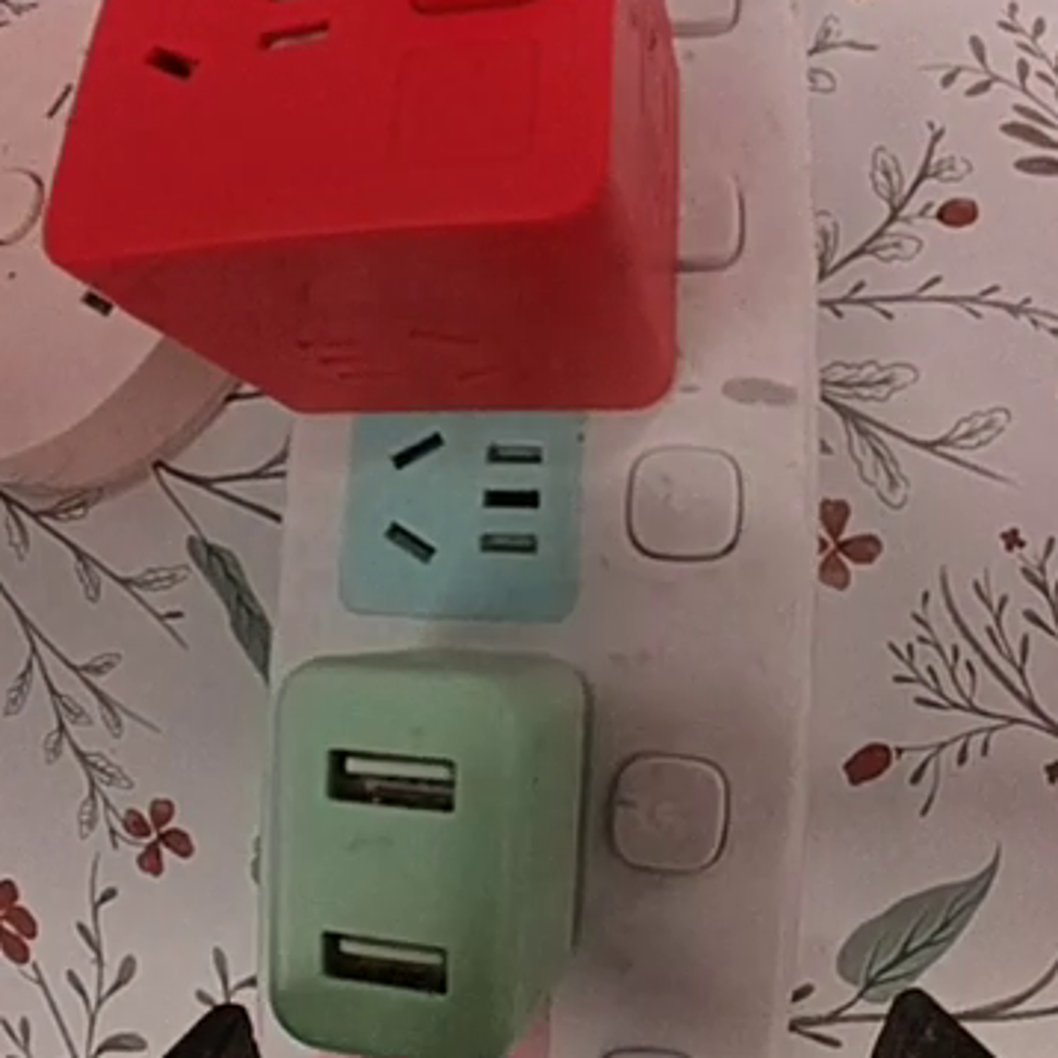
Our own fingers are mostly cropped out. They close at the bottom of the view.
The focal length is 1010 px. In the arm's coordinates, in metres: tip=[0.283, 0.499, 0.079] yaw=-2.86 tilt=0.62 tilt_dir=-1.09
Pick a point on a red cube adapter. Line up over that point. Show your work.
Red cube adapter: pixel (376, 143)
Spot straight below the gripper: (602, 972)
Error right in the image ~ -0.012 m
Error up in the image ~ 0.085 m
Image right, in the arm's axes = (cos(yaw), sin(yaw)) = (cos(-2.86), sin(-2.86)) = (-0.961, -0.278)
Image up, in the arm's axes = (-sin(yaw), cos(yaw)) = (0.278, -0.961)
Move = error right * image right + error up * image up = -0.012 * (-0.961, -0.278) + 0.085 * (0.278, -0.961) = (0.035, -0.078) m
Goal = tip + move = (0.283, 0.499) + (0.035, -0.078) = (0.318, 0.421) m
Length of the move = sqrt(0.035**2 + (-0.078)**2) = 0.085 m
Lined up before moving (within 0.02 m)? 0.085 >= 0.02, so no
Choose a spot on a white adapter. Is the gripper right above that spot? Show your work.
White adapter: pixel (1, 370)
Spot straight below the gripper: (602, 972)
Error right in the image ~ -0.105 m
Error up in the image ~ 0.094 m
Image right, in the arm's axes = (cos(yaw), sin(yaw)) = (cos(-2.86), sin(-2.86)) = (-0.961, -0.278)
Image up, in the arm's axes = (-sin(yaw), cos(yaw)) = (0.278, -0.961)
Move = error right * image right + error up * image up = -0.105 * (-0.961, -0.278) + 0.094 * (0.278, -0.961) = (0.127, -0.061) m
Goal = tip + move = (0.283, 0.499) + (0.127, -0.061) = (0.410, 0.438) m
Length of the move = sqrt(0.127**2 + (-0.061)**2) = 0.141 m
Lined up (within 0.02 m)? 0.141 >= 0.02, so no
